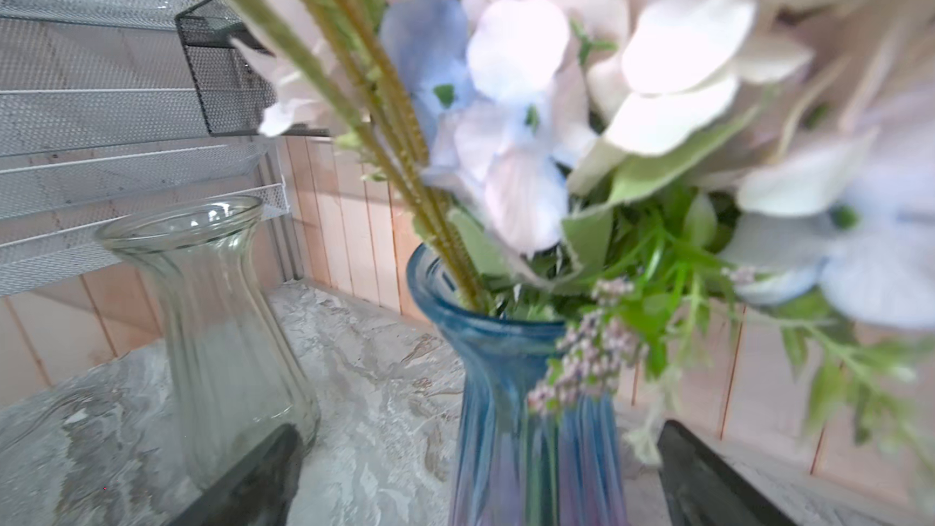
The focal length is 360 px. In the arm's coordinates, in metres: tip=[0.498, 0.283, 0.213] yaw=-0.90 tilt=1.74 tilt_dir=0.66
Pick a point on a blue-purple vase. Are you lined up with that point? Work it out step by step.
Blue-purple vase: pixel (521, 423)
Going straight down, the gripper lands at: (500, 447)
Offset right in the image ~ 0.007 m
Offset up in the image ~ 0.031 m
Image right, in the arm's axes = (cos(yaw), sin(yaw)) = (cos(-0.90), sin(-0.90)) = (0.622, -0.783)
Image up, in the arm's axes = (-sin(yaw), cos(yaw)) = (0.783, 0.622)
Move = offset right * image right + offset up * image up = 0.007 * (0.622, -0.783) + 0.031 * (0.783, 0.622) = (0.029, 0.014) m
Target = tip + move = (0.498, 0.283) + (0.029, 0.014) = (0.527, 0.297) m
Length of the move = sqrt(0.029**2 + 0.014**2) = 0.032 m
Lined up (within 0.02 m)? 0.032 >= 0.02, so no
